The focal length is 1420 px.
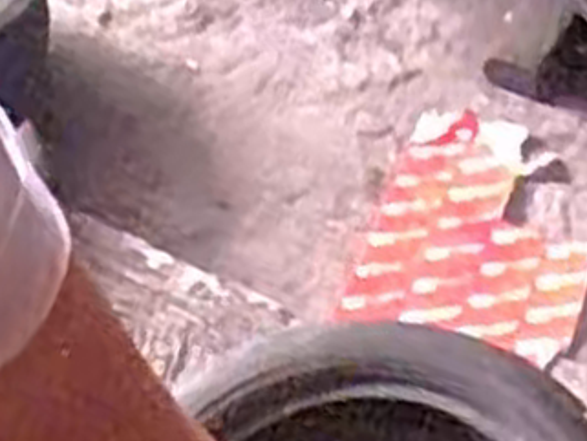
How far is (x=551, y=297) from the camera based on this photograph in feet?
5.431

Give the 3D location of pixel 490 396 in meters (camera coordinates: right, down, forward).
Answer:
(0.185, 0.164, 1.326)

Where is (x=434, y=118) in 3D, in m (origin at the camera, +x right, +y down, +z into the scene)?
(0.181, -0.131, 1.813)

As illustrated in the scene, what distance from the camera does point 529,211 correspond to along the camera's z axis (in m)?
1.767

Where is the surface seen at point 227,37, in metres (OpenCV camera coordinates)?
(-0.090, -0.255, 1.992)

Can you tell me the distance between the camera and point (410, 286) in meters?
1.671

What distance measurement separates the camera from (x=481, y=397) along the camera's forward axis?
4.367 feet

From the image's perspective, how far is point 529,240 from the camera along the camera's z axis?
5.623 ft

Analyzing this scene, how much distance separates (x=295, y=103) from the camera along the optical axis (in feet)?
6.231

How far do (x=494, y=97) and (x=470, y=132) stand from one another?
2.48 inches

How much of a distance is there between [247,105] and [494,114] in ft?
1.087

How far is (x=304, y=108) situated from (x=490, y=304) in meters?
0.402

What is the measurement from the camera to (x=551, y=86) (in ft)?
6.181

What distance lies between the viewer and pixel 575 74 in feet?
6.173

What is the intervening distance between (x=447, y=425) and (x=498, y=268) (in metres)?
0.386

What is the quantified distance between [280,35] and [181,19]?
0.501 feet

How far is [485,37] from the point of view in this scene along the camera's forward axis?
75.64 inches

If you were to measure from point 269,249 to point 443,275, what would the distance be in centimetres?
22.9
